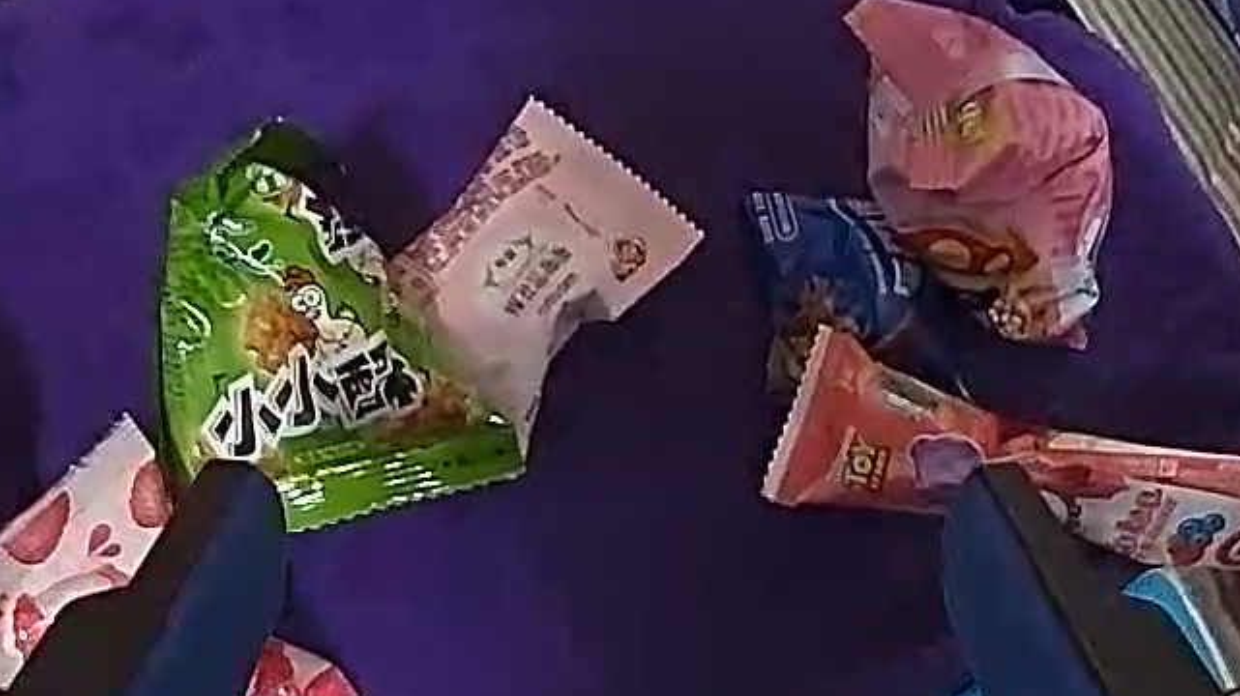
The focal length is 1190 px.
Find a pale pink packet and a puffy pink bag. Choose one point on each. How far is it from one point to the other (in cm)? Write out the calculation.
Pale pink packet: pixel (550, 256), depth ~ 25.0 cm
Puffy pink bag: pixel (995, 188), depth ~ 24.3 cm
Difference in the image plane ~ 9.5 cm
Depth difference = 25.0 - 24.3 = 0.7 cm
Distance = sqrt(difference in the image plane**2 + depth difference**2) = sqrt(9.5**2 + 0.7**2) = 9.5 cm
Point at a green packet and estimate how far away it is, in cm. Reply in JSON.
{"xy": [318, 362], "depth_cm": 21.0}
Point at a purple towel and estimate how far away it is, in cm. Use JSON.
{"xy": [637, 575], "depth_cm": 24.0}
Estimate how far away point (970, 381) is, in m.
0.27
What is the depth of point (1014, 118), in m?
0.24
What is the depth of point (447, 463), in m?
0.23
